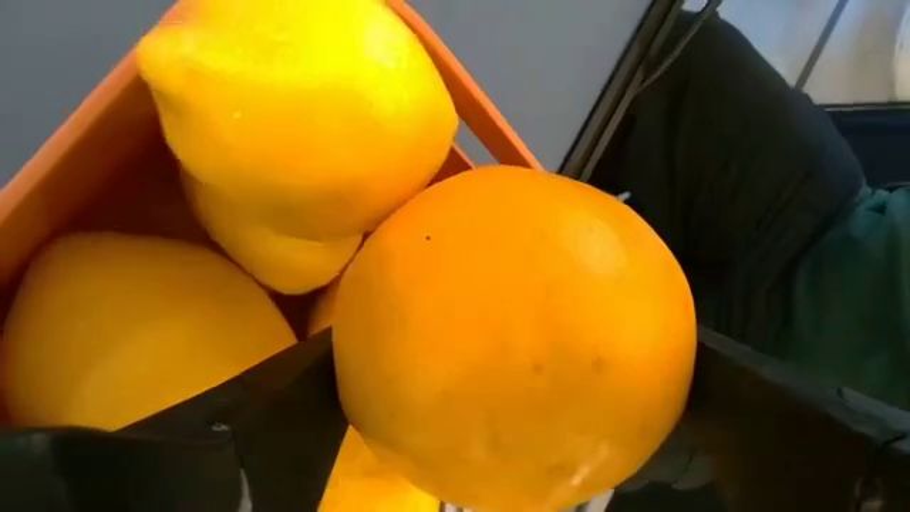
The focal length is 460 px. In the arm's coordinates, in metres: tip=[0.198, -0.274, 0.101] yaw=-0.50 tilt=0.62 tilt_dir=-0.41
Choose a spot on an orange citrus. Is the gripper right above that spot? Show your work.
Orange citrus: pixel (514, 334)
Going straight down, the gripper lands at: (334, 246)
Error right in the image: about -0.022 m, ignoring height (the point only appears right of the landing spot because of the viewpoint)
Error up in the image: about 0.019 m, ignoring height (the point only appears below the landing spot because of the viewpoint)
Image right, in the arm's axes = (cos(yaw), sin(yaw)) = (cos(-0.50), sin(-0.50)) = (0.878, -0.479)
Image up, in the arm's axes = (-sin(yaw), cos(yaw)) = (0.479, 0.878)
Move = error right * image right + error up * image up = -0.022 * (0.878, -0.479) + 0.019 * (0.479, 0.878) = (-0.010, 0.027) m
New position = tip + move = (0.198, -0.274) + (-0.010, 0.027) = (0.188, -0.247) m
Length of the move = sqrt((-0.010)^2 + 0.027^2) = 0.029 m
Lined up (within 0.02 m)? 0.029 >= 0.02, so no
